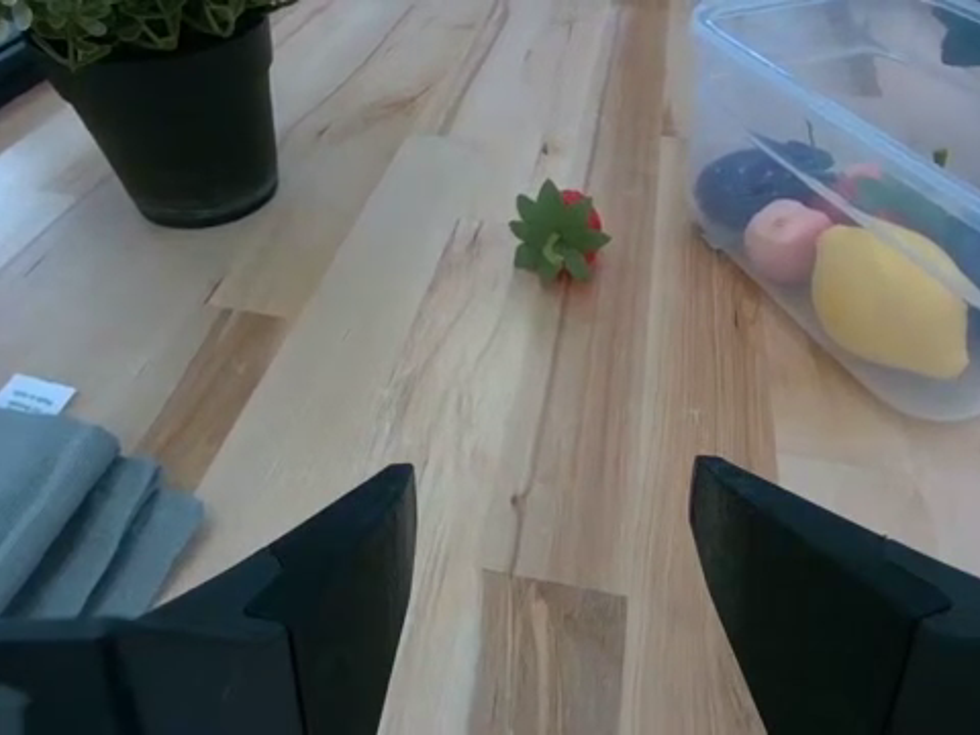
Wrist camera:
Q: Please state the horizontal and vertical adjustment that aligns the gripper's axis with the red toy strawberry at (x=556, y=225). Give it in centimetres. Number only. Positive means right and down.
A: 2, -2
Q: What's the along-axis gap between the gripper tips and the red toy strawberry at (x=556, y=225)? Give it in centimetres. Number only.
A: 16
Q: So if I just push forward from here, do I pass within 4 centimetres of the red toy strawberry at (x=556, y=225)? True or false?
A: true
